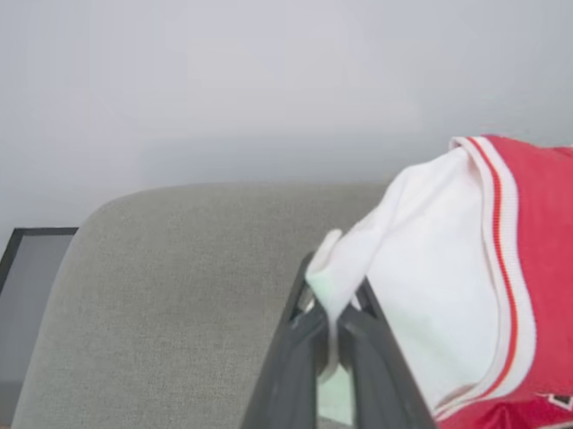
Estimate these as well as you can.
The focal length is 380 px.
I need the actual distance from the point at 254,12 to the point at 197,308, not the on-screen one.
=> Approximately 29.0 centimetres
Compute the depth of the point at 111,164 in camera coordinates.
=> Approximately 59.5 centimetres
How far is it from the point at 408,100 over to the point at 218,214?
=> Approximately 26.6 centimetres
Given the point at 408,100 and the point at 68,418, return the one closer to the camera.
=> The point at 68,418
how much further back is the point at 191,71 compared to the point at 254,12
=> Approximately 6.9 centimetres
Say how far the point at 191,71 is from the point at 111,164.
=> Approximately 23.9 centimetres
